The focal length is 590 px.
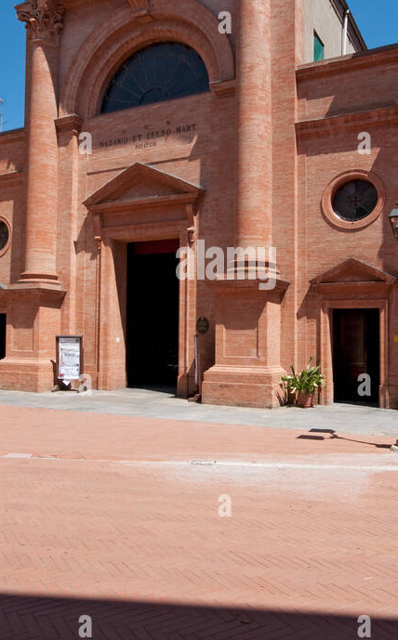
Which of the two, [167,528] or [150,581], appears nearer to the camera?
[150,581]

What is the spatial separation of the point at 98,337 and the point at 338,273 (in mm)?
9476

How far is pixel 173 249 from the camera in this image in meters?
21.8

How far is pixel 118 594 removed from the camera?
4723 millimetres

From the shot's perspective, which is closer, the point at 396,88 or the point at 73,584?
the point at 73,584

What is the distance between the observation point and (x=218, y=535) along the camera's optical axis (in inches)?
238

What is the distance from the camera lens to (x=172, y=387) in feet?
75.3

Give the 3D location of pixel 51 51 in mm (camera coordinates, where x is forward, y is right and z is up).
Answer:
(23905, -5878, 10778)

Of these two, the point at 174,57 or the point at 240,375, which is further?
the point at 174,57

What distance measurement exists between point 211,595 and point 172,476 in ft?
13.5

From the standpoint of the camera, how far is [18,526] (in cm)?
647

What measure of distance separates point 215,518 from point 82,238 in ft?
58.8

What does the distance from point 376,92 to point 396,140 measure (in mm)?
1744

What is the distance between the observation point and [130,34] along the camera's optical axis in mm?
22605

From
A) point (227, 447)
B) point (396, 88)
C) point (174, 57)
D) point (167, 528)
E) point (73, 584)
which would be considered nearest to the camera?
point (73, 584)

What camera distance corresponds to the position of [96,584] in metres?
4.90

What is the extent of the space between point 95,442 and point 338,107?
12.9m

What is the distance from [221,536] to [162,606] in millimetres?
1567

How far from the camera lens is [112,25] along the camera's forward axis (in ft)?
74.8

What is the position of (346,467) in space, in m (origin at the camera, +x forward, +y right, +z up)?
(9.25, 2.32, -2.31)

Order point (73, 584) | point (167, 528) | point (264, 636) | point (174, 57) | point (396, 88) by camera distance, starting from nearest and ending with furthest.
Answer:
point (264, 636) < point (73, 584) < point (167, 528) < point (396, 88) < point (174, 57)

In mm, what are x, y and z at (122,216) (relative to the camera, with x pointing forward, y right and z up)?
(22132, -2821, 3839)

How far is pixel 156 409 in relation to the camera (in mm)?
17177
